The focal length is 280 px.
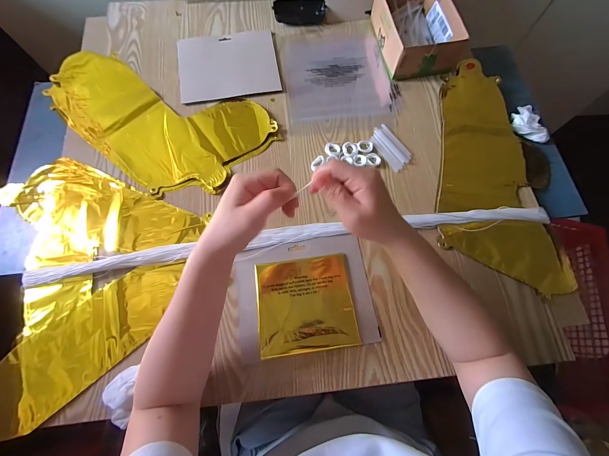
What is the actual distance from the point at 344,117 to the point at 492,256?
0.347 metres

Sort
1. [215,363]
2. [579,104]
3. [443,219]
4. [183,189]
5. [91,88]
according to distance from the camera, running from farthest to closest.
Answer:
[579,104]
[91,88]
[183,189]
[443,219]
[215,363]

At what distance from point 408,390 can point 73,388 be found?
1.850 feet

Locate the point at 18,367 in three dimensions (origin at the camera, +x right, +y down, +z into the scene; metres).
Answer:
(-0.395, 0.193, 0.391)

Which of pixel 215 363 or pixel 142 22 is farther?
pixel 142 22

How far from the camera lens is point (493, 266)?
1.435ft

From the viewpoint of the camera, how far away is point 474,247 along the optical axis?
44.4 cm

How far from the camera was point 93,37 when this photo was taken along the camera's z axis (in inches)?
23.45

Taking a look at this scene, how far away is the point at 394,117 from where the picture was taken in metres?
0.527

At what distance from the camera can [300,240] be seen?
0.447m

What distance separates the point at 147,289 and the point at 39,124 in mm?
426

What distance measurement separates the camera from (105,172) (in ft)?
1.609

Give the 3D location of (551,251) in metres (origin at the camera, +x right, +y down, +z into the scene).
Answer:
(0.394, 0.038, 0.446)

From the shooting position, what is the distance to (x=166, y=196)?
0.476 m

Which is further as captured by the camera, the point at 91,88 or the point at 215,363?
the point at 91,88

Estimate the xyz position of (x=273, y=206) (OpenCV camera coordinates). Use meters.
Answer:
(-0.029, -0.019, 0.258)

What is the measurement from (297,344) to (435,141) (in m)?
0.423

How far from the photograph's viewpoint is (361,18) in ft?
2.035

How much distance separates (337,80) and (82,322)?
601mm

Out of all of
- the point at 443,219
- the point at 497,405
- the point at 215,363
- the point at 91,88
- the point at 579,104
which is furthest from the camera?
the point at 579,104

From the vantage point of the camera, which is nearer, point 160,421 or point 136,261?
point 160,421

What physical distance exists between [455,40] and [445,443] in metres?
0.740

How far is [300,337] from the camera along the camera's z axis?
15.70 inches
